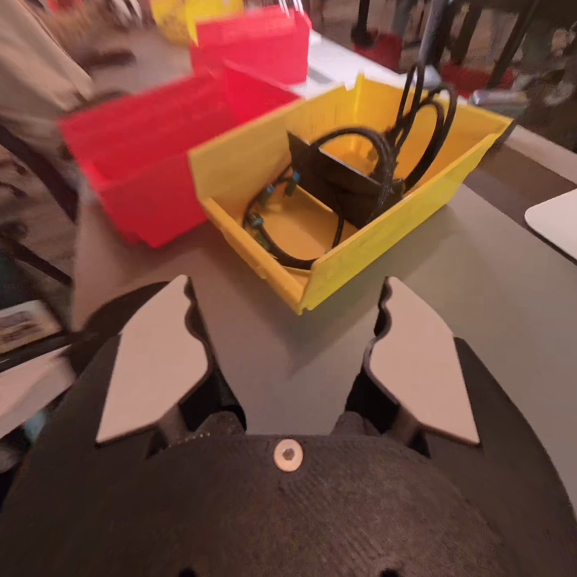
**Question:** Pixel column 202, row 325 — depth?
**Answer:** 26.6 cm

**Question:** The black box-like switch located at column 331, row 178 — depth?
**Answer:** 31.2 cm

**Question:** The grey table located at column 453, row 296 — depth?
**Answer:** 26.8 cm

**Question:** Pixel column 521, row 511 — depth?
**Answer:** 4.6 cm

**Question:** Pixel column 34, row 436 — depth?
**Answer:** 12.6 cm

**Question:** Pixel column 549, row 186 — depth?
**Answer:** 34.7 cm

